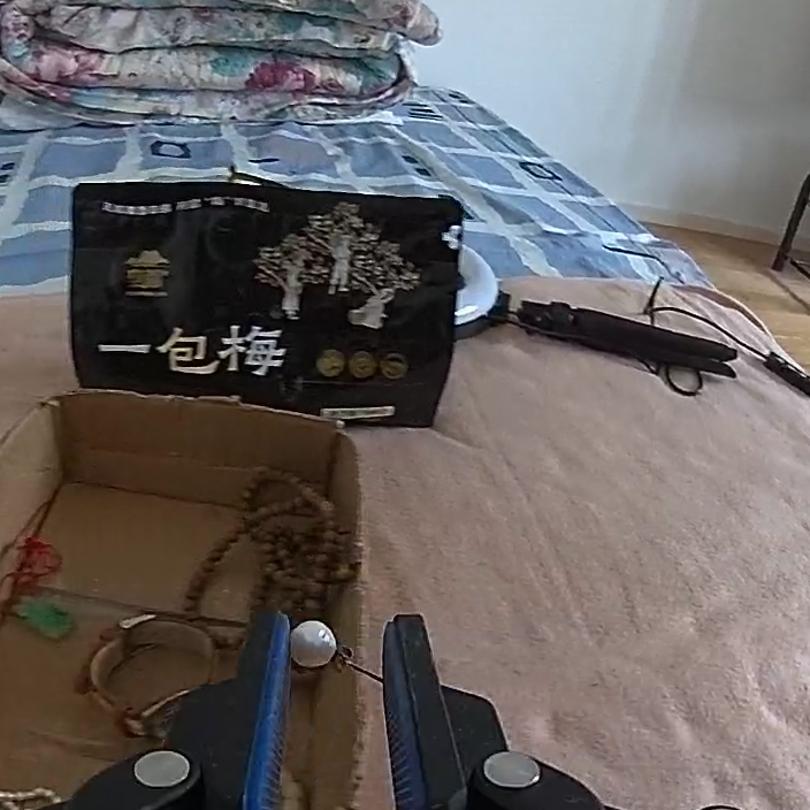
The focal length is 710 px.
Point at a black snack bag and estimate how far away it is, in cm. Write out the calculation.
Location: (265, 304)
Edges: (69, 278), (454, 314)
Span in pixels = √((454 − 69)² + (314 − 278)²) = 387 px
Real span ≈ 23.5 cm
Depth = focal length × real span ÷ span in pixels = 710 × 23.5 ÷ 387 = 43.1 cm
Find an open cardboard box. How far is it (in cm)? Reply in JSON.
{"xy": [5, 475], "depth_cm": 31.9}
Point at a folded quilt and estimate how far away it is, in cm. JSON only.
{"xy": [200, 22], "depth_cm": 95.1}
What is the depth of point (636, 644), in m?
0.35
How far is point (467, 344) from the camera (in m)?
0.57
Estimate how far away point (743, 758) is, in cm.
29.4
